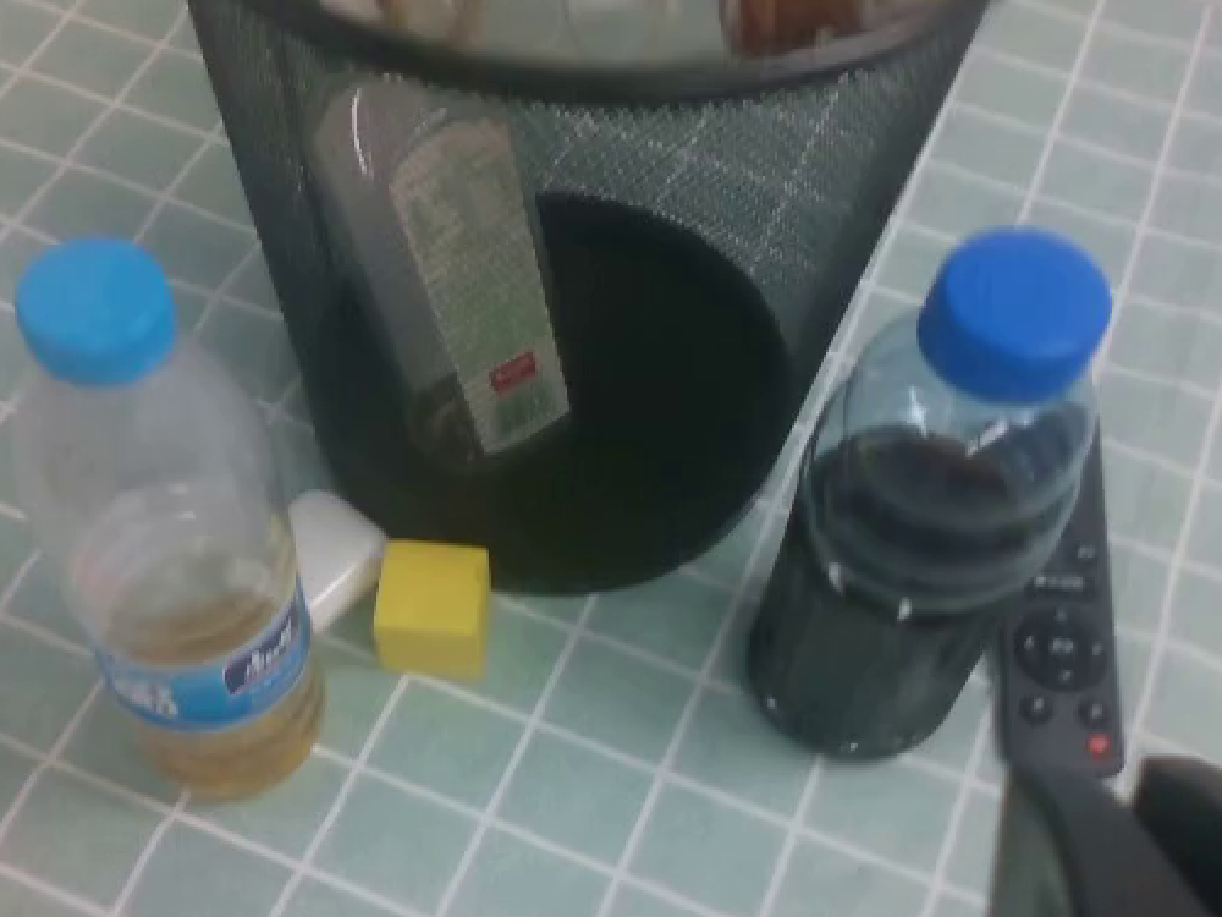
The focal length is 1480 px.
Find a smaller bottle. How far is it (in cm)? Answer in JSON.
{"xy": [150, 485], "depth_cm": 38.8}
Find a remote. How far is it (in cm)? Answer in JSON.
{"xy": [1057, 656], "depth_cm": 57.2}
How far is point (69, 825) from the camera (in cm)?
56.4
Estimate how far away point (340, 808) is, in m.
0.560
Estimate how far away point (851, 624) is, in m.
0.459
